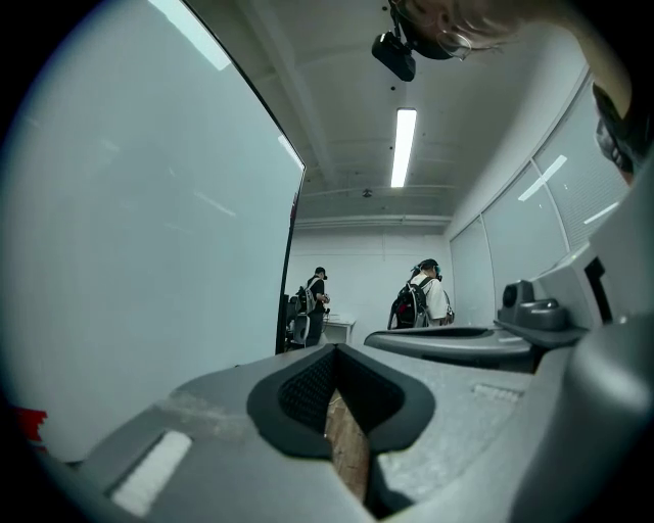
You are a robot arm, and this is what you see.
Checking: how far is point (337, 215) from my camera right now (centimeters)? 365.1 centimeters.
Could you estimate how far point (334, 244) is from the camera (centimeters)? 364.1 centimeters.
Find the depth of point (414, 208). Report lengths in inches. 124.6 inches.
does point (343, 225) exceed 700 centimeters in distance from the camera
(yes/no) No.
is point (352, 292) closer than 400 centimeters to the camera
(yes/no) Yes.
